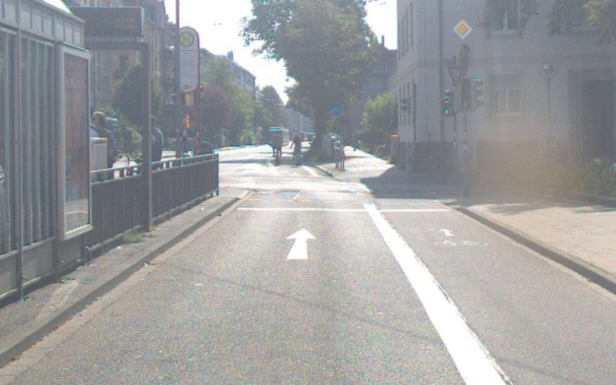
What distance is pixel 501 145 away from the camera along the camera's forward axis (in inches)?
1662

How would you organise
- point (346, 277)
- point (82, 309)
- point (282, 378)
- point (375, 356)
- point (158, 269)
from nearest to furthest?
1. point (282, 378)
2. point (375, 356)
3. point (82, 309)
4. point (346, 277)
5. point (158, 269)

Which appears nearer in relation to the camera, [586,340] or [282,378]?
[282,378]

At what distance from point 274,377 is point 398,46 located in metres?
48.0

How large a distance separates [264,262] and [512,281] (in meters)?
3.33

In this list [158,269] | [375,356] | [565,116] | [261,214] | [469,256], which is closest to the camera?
[375,356]

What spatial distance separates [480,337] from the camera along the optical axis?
8.55m

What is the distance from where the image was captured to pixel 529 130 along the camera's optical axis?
4177cm

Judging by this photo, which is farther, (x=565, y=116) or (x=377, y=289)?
(x=565, y=116)

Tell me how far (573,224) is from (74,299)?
9825 mm

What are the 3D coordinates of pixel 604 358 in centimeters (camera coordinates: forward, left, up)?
(781, -208, -111)

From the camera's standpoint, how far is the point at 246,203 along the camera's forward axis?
1063 inches

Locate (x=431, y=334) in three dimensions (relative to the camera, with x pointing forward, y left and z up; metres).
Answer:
(8.88, -0.98, -1.07)

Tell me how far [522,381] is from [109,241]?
7.72m

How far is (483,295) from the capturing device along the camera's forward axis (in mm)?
10857

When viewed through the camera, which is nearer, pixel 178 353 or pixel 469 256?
pixel 178 353

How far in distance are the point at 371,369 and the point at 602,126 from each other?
3554cm

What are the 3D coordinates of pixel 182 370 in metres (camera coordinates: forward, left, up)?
(7.62, 0.83, -1.13)

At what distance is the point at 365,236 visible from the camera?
17872 millimetres

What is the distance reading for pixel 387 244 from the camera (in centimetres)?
1642

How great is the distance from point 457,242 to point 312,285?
533 centimetres

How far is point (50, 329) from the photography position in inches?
349

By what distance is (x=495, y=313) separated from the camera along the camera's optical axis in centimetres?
977
